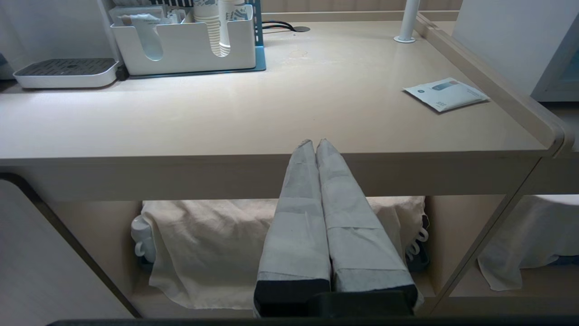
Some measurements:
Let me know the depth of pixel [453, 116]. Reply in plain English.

Roughly 0.498 m.

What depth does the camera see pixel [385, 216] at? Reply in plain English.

0.710 m or so.

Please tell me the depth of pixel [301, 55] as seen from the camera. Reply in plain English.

Around 0.721 m.

